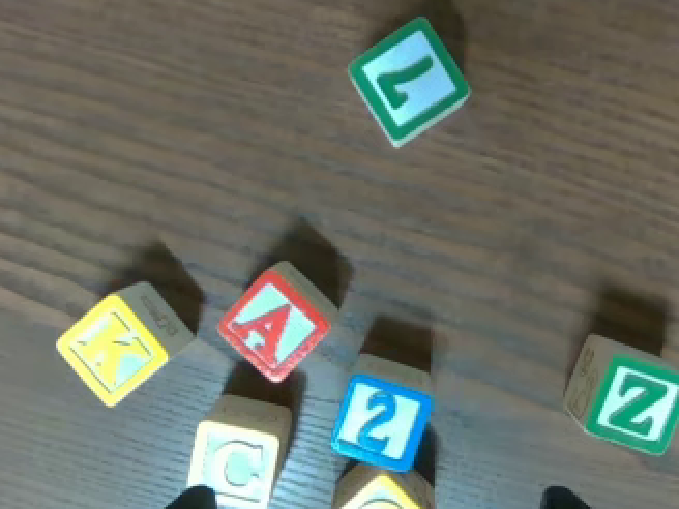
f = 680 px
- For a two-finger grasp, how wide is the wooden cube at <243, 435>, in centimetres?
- roughly 3.0 centimetres
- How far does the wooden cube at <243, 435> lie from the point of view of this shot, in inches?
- The wooden cube at <243, 435> sits about 9.3 inches away.
